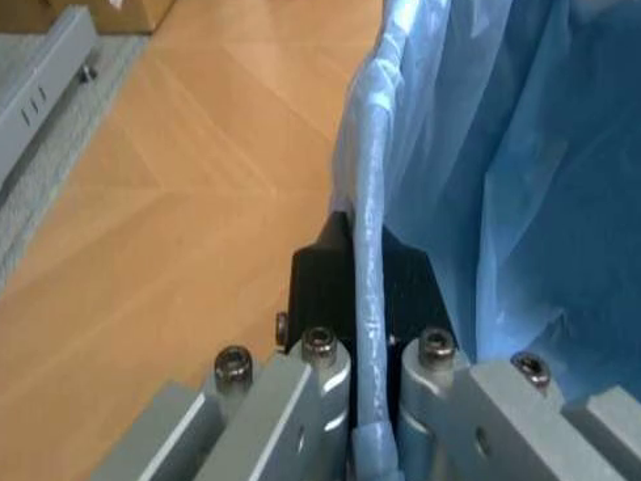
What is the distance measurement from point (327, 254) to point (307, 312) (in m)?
0.019

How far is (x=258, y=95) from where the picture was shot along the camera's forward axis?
2.888 ft

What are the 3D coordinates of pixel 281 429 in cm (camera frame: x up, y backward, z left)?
(-2.5, -7.4, 0.7)

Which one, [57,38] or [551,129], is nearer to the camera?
[551,129]

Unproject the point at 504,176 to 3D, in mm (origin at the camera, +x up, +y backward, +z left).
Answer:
(26, -226, -98)

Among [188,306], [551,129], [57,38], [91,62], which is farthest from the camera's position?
[91,62]

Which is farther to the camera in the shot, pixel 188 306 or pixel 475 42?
pixel 188 306

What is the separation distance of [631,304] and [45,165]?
904mm

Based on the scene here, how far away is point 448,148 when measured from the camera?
0.208 m

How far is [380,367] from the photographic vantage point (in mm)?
95

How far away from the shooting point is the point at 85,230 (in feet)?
2.291

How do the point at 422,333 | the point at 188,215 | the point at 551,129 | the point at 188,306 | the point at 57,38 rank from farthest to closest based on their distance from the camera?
the point at 57,38 → the point at 188,215 → the point at 188,306 → the point at 551,129 → the point at 422,333

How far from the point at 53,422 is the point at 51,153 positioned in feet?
1.512

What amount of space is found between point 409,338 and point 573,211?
0.175 m

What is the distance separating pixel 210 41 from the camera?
39.87 inches

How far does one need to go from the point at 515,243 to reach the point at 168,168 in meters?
0.661

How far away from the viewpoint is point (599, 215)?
221 millimetres

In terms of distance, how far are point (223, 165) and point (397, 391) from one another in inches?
27.77

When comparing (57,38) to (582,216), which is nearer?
(582,216)

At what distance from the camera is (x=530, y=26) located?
0.186 metres

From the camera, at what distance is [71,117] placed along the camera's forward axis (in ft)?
2.887

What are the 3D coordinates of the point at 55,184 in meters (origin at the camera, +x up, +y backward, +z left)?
(0.077, -0.768, 0.483)

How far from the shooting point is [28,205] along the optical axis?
2.426ft
